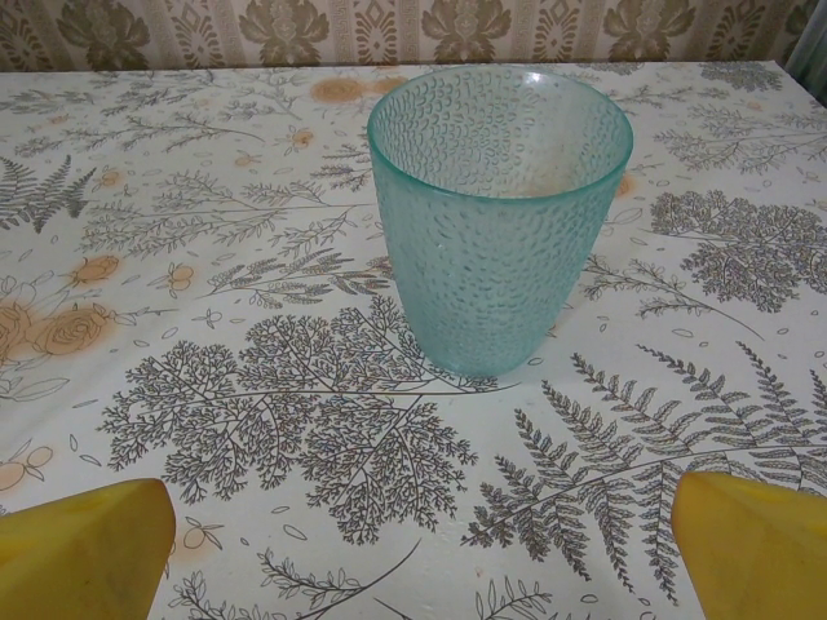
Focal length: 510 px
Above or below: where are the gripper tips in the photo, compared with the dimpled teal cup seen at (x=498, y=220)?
below
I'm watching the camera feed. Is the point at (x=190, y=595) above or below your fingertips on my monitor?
below
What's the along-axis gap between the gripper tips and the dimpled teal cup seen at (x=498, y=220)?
5.5 cm
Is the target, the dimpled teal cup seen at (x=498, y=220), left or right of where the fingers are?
right
